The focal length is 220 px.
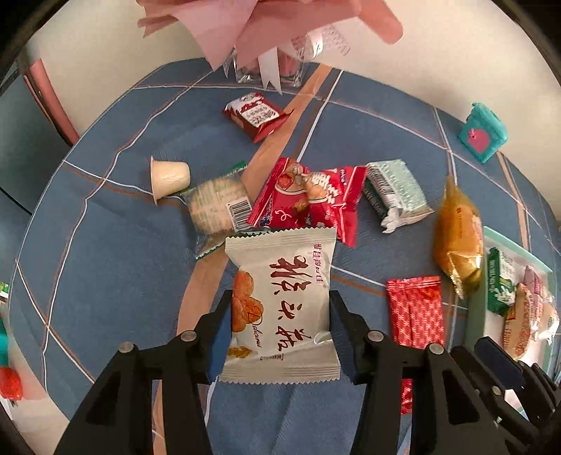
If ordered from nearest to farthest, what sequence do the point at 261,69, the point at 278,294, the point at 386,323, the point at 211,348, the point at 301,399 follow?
the point at 211,348, the point at 278,294, the point at 301,399, the point at 386,323, the point at 261,69

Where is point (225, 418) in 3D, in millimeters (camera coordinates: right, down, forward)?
(-41, 135, 118)

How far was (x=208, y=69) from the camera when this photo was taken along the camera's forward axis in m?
0.31

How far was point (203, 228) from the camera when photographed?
0.527 ft

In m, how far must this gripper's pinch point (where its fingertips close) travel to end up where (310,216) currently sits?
0.06

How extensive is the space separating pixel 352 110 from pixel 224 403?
35.2 centimetres

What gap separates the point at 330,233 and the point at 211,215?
9.3 centimetres

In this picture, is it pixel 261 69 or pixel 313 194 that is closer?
pixel 313 194

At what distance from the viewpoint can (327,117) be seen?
0.772 feet

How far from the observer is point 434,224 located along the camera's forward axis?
18.2cm

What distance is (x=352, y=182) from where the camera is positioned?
0.512 ft

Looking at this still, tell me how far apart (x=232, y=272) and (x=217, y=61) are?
22.5 cm

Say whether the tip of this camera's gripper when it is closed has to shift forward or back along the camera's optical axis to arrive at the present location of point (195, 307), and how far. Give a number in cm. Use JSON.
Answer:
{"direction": "forward", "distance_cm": 2.0}

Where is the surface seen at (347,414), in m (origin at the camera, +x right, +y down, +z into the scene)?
(0.053, 0.135, 0.120)

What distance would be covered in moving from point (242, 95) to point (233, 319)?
297mm

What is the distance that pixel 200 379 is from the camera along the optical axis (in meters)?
0.06

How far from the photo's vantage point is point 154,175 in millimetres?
162

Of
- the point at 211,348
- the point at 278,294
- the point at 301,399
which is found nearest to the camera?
the point at 211,348

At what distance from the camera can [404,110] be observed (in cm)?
25.9

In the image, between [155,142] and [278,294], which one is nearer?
[278,294]

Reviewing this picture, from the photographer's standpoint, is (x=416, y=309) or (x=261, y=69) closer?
(x=416, y=309)

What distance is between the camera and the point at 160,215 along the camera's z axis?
0.18m

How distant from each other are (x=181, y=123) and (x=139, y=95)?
203mm

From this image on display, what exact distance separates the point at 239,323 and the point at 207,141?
0.20 metres

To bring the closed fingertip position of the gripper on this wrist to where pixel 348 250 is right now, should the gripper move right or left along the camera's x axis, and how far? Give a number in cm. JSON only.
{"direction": "right", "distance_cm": 5.7}

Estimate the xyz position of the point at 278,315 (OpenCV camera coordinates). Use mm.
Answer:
(-1, 38, 103)

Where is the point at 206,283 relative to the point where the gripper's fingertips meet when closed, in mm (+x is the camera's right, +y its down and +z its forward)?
(-56, -1, 28)
